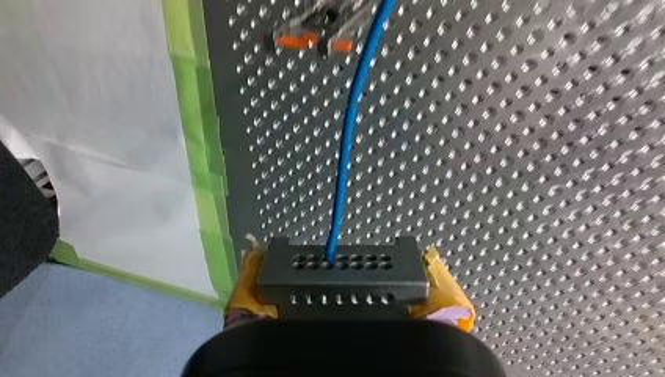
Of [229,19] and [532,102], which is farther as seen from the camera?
[229,19]

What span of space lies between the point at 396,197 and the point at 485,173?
8.3 cm

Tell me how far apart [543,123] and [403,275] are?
0.922ft

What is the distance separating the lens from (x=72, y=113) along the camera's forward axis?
54.4 centimetres

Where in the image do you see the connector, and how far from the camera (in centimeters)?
[342, 272], 11.9 centimeters

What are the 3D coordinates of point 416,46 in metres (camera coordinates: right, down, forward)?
(0.060, -0.114, 0.346)

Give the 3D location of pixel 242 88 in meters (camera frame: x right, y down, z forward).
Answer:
(-0.082, -0.101, 0.422)

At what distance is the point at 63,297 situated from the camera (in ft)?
2.530

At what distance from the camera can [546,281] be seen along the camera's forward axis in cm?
43.4

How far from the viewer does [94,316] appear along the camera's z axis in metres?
0.771

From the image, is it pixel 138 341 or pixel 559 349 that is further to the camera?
pixel 138 341

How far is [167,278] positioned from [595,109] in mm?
560

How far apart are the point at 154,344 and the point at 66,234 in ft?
0.718

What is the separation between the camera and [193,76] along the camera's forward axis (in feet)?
1.413

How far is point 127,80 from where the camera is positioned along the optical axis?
472 mm

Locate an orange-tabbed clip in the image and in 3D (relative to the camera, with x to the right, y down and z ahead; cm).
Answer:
(314,38), at (-0.8, -6.8, 19.8)

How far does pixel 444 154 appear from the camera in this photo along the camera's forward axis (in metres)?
0.391

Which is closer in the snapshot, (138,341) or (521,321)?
(521,321)

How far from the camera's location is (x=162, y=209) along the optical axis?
1.877 ft
